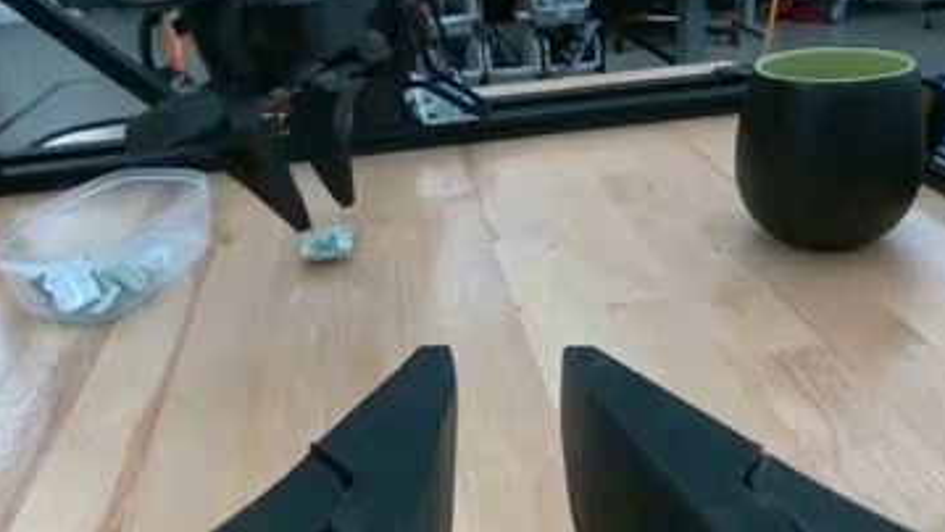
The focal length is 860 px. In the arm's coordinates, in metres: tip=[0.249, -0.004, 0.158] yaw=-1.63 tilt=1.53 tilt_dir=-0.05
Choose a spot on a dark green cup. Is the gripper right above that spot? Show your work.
Dark green cup: at (846, 114)
Going straight down, the gripper lands: below the picture
Error right in the picture ≈ 0.208 m
Error up in the picture ≈ 0.353 m
Picture right, in the arm's axes = (cos(yaw), sin(yaw)) = (cos(-1.63), sin(-1.63)) = (-0.059, -0.998)
Picture up, in the arm's axes = (-sin(yaw), cos(yaw)) = (0.998, -0.059)
Move = error right × picture right + error up × picture up = 0.208 × (-0.059, -0.998) + 0.353 × (0.998, -0.059) = (0.340, -0.228) m
Target = tip + move = (0.249, -0.004) + (0.340, -0.228) = (0.589, -0.232) m
Length of the move = √(0.340² + (-0.228)²) = 0.409 m
Lined up (within 0.02 m)? 0.409 ≥ 0.02, so no
